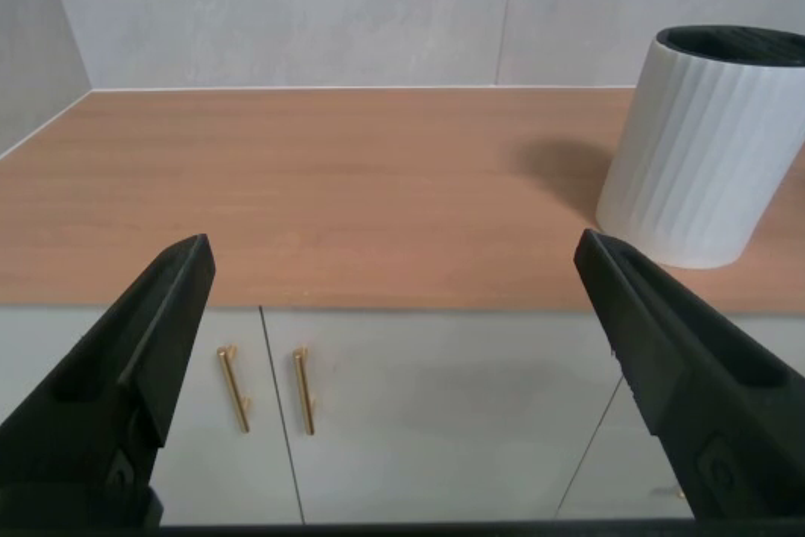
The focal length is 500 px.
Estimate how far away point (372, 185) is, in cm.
64.7
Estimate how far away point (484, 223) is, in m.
0.572
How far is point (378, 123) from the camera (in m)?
0.821
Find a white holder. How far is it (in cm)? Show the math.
Location: (711, 143)
Endpoints: (636, 90), (785, 175)
Size in pixels = √((785 - 636)² + (175 - 90)²) = 172 px
Physical size ≈ 14.9 cm
Depth = focal length × physical size / size in pixels = 500 × 14.9 / 172 = 43.3 cm
